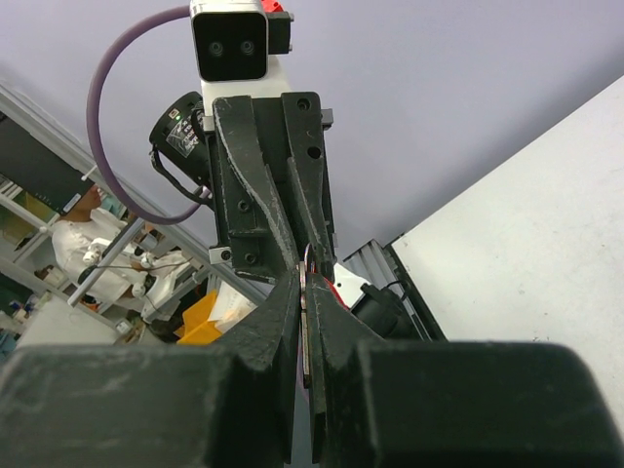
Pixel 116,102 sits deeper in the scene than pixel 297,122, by 454 mm.
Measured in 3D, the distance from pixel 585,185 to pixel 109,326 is 3132 mm.
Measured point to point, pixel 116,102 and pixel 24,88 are 139 mm apart.
